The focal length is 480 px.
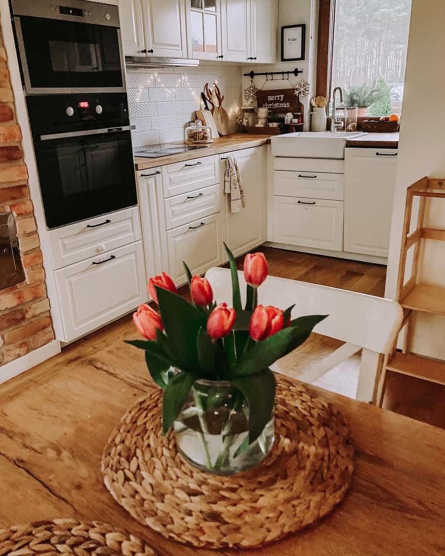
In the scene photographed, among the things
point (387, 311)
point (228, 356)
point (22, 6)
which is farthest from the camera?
point (22, 6)

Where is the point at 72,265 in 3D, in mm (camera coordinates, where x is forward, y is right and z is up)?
(2498, -774, 67)

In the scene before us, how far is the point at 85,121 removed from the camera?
2.40m

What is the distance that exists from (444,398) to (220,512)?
181 cm

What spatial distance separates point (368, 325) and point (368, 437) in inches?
12.3

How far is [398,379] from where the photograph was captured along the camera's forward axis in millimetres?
2311

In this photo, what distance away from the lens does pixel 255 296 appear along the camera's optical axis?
2.46 feet

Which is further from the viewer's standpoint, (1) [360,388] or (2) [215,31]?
(2) [215,31]

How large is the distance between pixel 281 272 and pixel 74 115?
1.95 meters

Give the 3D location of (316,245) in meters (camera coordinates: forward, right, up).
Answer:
(3.93, 0.77, 0.27)

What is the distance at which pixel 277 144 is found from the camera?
383 cm

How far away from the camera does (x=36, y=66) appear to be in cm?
215

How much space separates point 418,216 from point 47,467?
1969mm

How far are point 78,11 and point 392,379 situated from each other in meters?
2.29

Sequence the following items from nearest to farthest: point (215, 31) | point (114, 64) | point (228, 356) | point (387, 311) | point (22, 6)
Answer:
point (228, 356) → point (387, 311) → point (22, 6) → point (114, 64) → point (215, 31)

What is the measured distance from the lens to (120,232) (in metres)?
2.72

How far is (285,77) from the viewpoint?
4.29 meters

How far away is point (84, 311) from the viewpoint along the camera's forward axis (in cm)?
261

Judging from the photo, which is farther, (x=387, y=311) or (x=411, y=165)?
(x=411, y=165)

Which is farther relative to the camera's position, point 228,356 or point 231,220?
point 231,220

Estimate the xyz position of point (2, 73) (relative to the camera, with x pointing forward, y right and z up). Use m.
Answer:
(2.05, -0.93, 0.87)

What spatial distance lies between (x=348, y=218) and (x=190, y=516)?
10.8 feet

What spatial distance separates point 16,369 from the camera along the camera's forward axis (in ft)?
7.84
